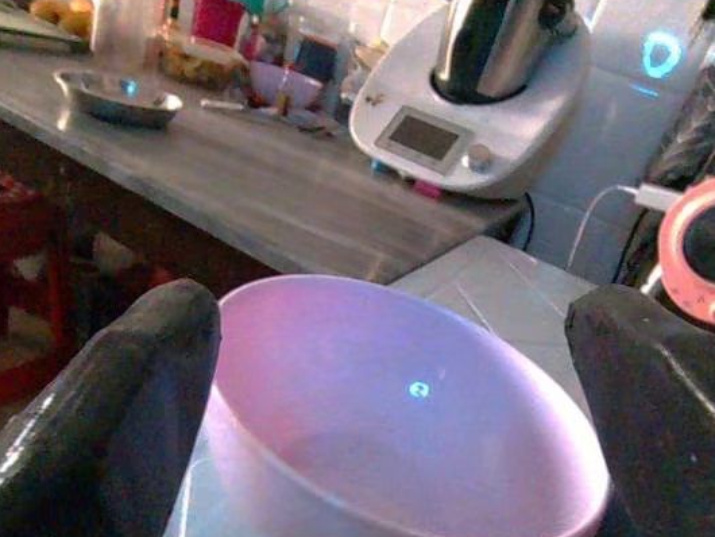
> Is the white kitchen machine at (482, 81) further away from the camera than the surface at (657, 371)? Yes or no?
yes
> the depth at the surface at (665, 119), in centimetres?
It's roughly 81.8 centimetres from the lens.
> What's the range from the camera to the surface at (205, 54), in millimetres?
That's 962 millimetres.
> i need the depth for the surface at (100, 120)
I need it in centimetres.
That's 60.5 centimetres.
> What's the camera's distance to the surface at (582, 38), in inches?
Around 30.4 inches.
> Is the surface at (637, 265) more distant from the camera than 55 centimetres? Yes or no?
yes
